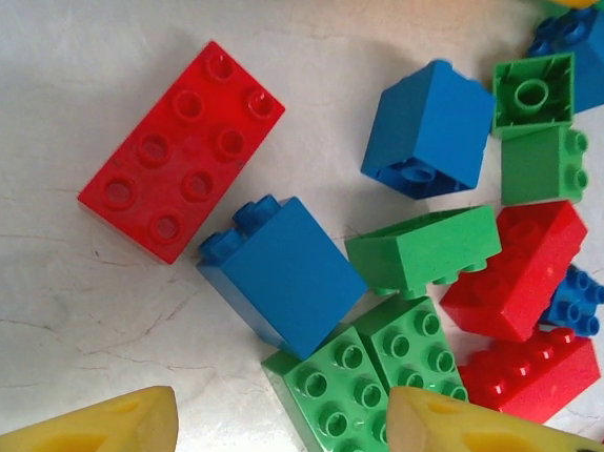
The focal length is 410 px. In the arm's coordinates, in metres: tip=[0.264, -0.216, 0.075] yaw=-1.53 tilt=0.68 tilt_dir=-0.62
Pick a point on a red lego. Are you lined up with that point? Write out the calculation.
Red lego: at (172, 170)
Going straight down, the gripper lands at: (210, 366)
Gap right in the image ~ -0.018 m
Gap up in the image ~ 0.061 m
Image right, in the arm's axes = (cos(yaw), sin(yaw)) = (cos(-1.53), sin(-1.53)) = (0.041, -0.999)
Image up, in the arm's axes = (-sin(yaw), cos(yaw)) = (0.999, 0.041)
Move = gap right * image right + gap up * image up = -0.018 * (0.041, -0.999) + 0.061 * (0.999, 0.041) = (0.060, 0.020) m
New position = tip + move = (0.264, -0.216) + (0.060, 0.020) = (0.324, -0.196) m
Distance to move = sqrt(0.060**2 + 0.020**2) = 0.063 m
Lined up (within 0.02 m)? 0.063 >= 0.02, so no
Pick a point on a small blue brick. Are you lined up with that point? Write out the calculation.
Small blue brick: at (578, 296)
Going straight down, the gripper lands at: (210, 366)
Gap right in the image ~ 0.173 m
Gap up in the image ~ 0.019 m
Image right, in the arm's axes = (cos(yaw), sin(yaw)) = (cos(-1.53), sin(-1.53)) = (0.041, -0.999)
Image up, in the arm's axes = (-sin(yaw), cos(yaw)) = (0.999, 0.041)
Move = gap right * image right + gap up * image up = 0.173 * (0.041, -0.999) + 0.019 * (0.999, 0.041) = (0.026, -0.172) m
New position = tip + move = (0.264, -0.216) + (0.026, -0.172) = (0.290, -0.388) m
Distance to move = sqrt(0.026**2 + (-0.172)**2) = 0.174 m
Lined up (within 0.02 m)? 0.174 >= 0.02, so no
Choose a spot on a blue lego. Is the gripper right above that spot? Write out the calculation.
Blue lego: at (277, 268)
Going straight down, the gripper lands at: (210, 366)
Gap right in the image ~ 0.010 m
Gap up in the image ~ 0.033 m
Image right, in the arm's axes = (cos(yaw), sin(yaw)) = (cos(-1.53), sin(-1.53)) = (0.041, -0.999)
Image up, in the arm's axes = (-sin(yaw), cos(yaw)) = (0.999, 0.041)
Move = gap right * image right + gap up * image up = 0.010 * (0.041, -0.999) + 0.033 * (0.999, 0.041) = (0.033, -0.009) m
New position = tip + move = (0.264, -0.216) + (0.033, -0.009) = (0.297, -0.225) m
Distance to move = sqrt(0.033**2 + (-0.009)**2) = 0.034 m
Lined up (within 0.02 m)? 0.034 >= 0.02, so no
